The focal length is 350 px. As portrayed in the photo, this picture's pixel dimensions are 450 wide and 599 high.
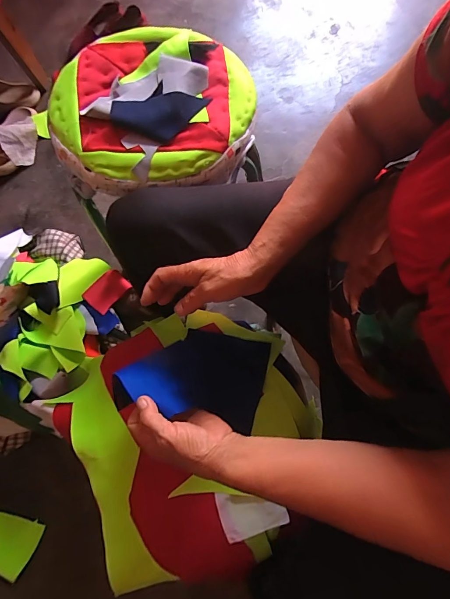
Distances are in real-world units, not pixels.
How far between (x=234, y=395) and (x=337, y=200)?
11.51 inches

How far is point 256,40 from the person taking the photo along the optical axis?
3.451 ft

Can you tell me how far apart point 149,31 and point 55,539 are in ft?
3.11

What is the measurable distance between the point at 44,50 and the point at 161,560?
1.58m

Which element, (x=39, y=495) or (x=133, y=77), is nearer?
(x=133, y=77)

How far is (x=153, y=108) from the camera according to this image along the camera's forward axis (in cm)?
45.7

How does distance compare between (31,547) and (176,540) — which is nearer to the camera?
(176,540)

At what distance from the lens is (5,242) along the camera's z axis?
81.3 centimetres

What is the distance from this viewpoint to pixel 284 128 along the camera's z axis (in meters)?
0.98

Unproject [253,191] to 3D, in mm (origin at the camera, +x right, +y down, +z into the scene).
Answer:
(37, -140, 438)

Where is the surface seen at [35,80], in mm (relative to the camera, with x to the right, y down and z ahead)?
(-576, -672, 1022)

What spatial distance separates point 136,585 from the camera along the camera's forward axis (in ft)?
1.65

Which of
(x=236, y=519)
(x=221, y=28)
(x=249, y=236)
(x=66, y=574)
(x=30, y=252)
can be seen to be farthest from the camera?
(x=221, y=28)

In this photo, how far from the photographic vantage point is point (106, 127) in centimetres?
46.2

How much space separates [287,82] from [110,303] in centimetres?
84.4

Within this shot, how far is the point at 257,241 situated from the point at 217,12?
123.7cm

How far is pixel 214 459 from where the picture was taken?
0.37 metres

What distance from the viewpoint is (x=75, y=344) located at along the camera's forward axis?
72.3 cm

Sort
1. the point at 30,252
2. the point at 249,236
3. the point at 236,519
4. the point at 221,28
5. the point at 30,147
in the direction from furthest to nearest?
the point at 221,28, the point at 30,147, the point at 30,252, the point at 236,519, the point at 249,236

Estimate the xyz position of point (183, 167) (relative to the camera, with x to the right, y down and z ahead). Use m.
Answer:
(-0.055, -0.177, 0.452)

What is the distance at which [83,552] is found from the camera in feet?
2.46

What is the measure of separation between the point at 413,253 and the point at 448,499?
0.618 ft

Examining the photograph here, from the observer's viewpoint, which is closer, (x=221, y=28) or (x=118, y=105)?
(x=118, y=105)
